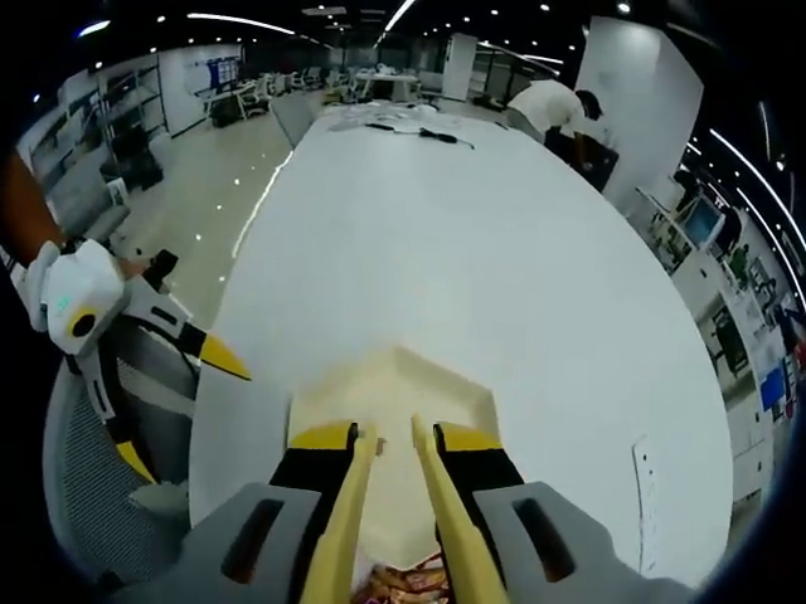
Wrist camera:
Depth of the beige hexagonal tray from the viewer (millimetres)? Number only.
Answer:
276
